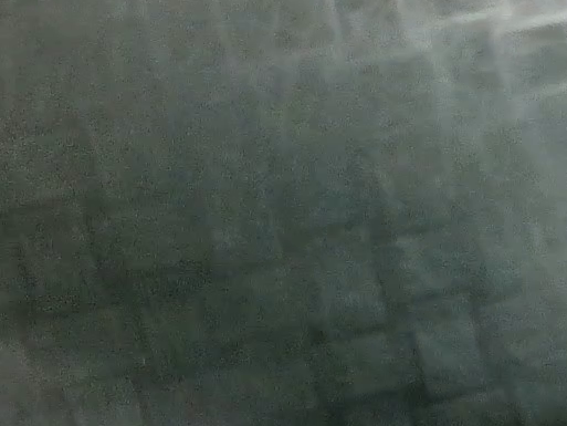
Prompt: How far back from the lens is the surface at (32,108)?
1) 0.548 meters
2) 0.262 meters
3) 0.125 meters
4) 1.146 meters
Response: 3

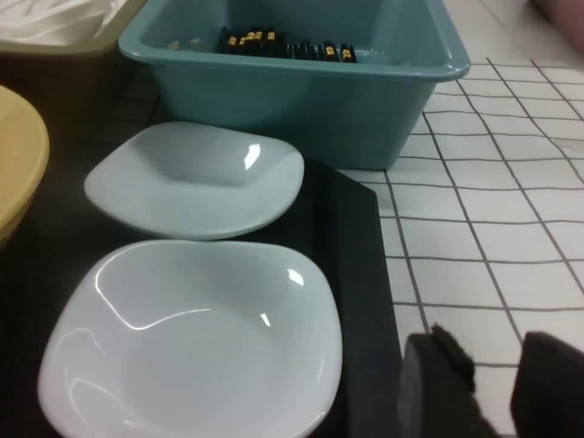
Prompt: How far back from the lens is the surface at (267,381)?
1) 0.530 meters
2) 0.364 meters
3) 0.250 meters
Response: 3

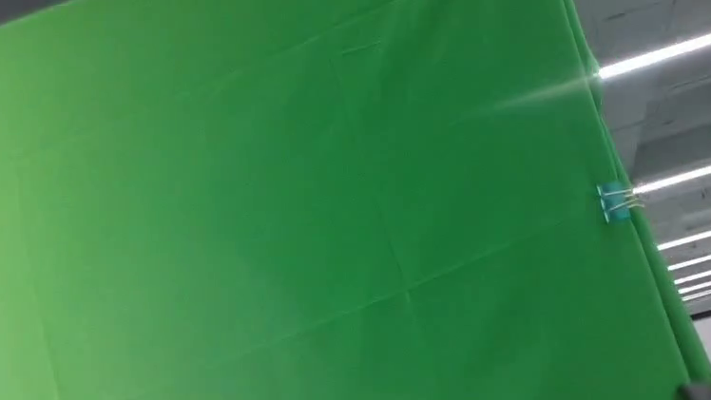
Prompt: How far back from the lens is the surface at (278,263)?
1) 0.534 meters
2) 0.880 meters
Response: 2

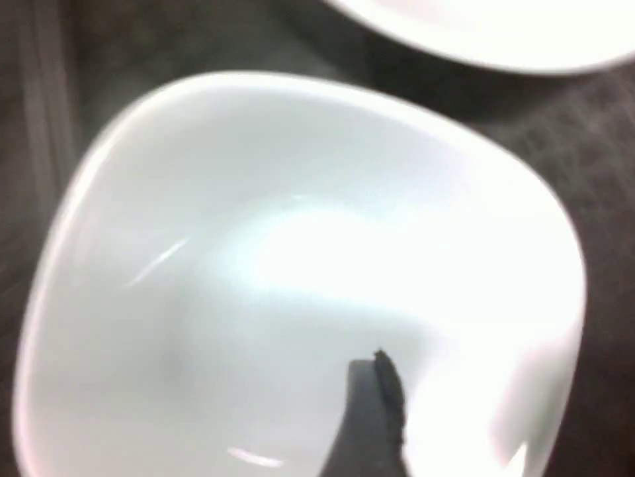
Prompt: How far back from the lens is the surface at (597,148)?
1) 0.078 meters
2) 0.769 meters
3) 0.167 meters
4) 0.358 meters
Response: 3

